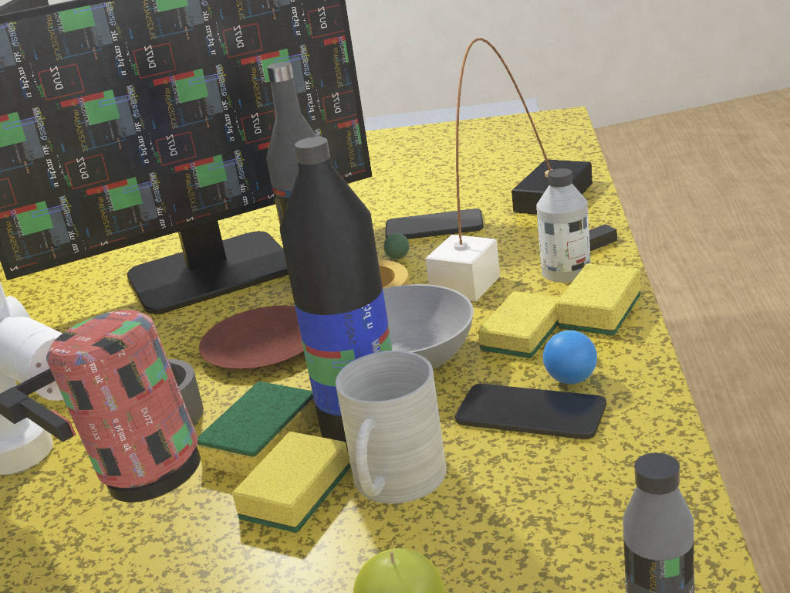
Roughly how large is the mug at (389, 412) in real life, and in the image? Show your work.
Real span ≈ 14.2 cm
Edge pixels: (379, 352), (406, 501)
Span in pixels = sqrt((406 - 379)^2 + (501 - 352)^2) = 151 px
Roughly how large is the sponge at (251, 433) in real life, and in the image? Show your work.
Real span ≈ 12.3 cm
Edge pixels: (214, 468), (300, 389)
Span in pixels = sqrt((300 - 214)^2 + (468 - 389)^2) = 117 px
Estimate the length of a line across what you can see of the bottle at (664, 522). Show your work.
Real span ≈ 4.7 cm
Edge pixels: (623, 522), (693, 522)
Span in pixels = 693 - 623 = 70 px
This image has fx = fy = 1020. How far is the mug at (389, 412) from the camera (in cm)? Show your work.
Depth = focal length * real span / span in pixels = 1020 * 14.2 / 151 = 95.9 cm
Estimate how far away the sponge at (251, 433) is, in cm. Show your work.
Depth = focal length * real span / span in pixels = 1020 * 12.3 / 117 = 107.2 cm
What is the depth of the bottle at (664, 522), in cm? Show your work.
Depth = focal length * real span / span in pixels = 1020 * 4.7 / 70 = 68.5 cm
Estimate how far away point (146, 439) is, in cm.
80.5
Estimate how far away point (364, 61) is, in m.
3.555
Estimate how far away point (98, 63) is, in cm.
129.6
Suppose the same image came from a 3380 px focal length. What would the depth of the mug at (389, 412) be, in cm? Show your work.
Depth = focal length * real span / span in pixels = 3380 * 14.2 / 151 = 317.9 cm
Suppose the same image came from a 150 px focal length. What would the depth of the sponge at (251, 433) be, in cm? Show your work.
Depth = focal length * real span / span in pixels = 150 * 12.3 / 117 = 15.8 cm
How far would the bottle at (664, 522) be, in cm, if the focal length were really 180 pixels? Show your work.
Depth = focal length * real span / span in pixels = 180 * 4.7 / 70 = 12.1 cm
